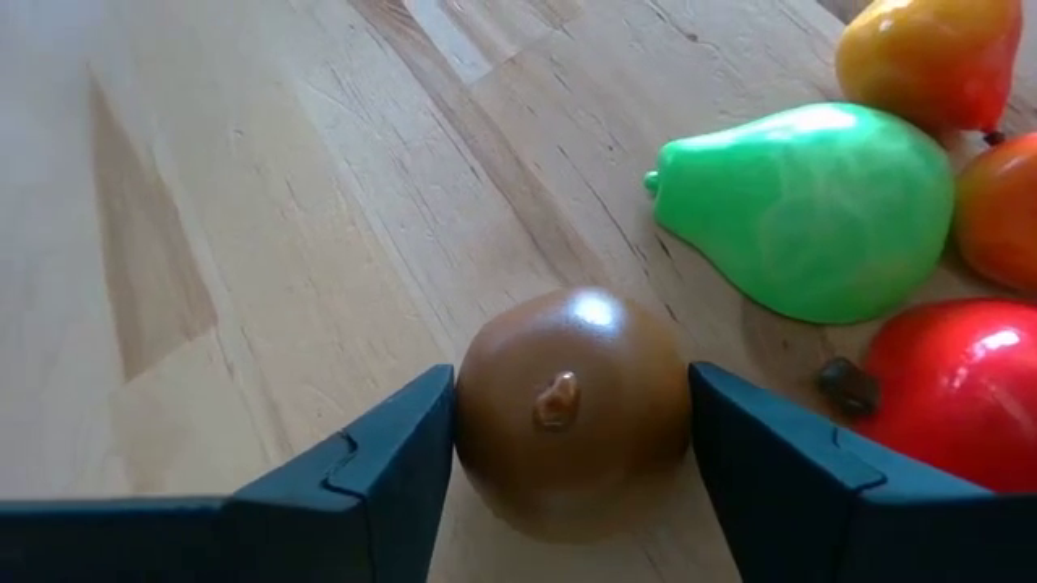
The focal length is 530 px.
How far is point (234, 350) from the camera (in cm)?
13.9
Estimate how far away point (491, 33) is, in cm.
15.5
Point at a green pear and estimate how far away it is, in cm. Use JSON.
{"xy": [810, 201], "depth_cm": 10.0}
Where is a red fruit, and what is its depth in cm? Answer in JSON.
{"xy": [956, 412], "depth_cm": 8.4}
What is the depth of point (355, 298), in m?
0.136
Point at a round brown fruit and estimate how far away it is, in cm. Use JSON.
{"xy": [571, 407], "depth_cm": 8.4}
